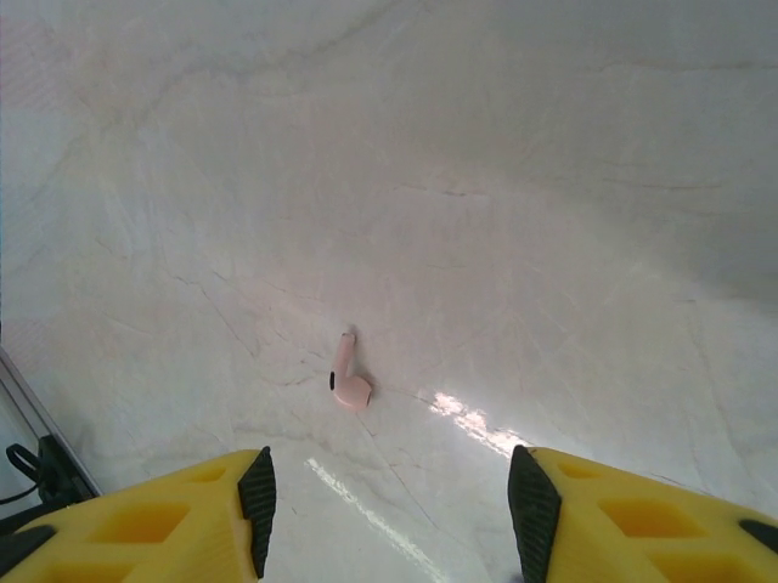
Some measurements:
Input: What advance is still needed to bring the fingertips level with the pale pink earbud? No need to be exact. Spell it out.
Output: nine centimetres
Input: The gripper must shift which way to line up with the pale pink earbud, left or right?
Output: left
